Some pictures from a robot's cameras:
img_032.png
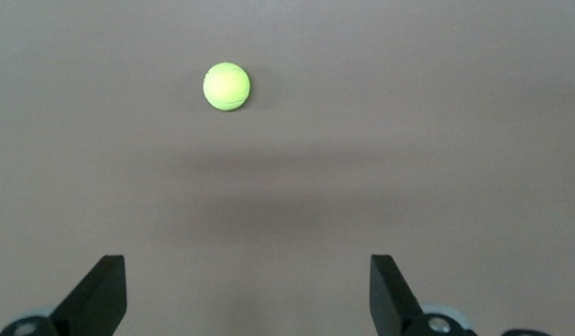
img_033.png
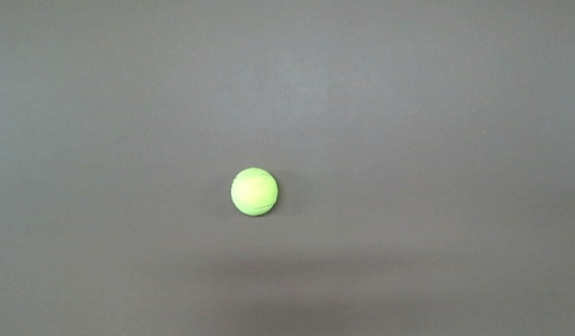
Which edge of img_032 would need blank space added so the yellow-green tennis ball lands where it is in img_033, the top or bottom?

top

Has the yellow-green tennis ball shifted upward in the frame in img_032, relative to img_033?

yes

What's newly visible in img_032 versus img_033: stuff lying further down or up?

down

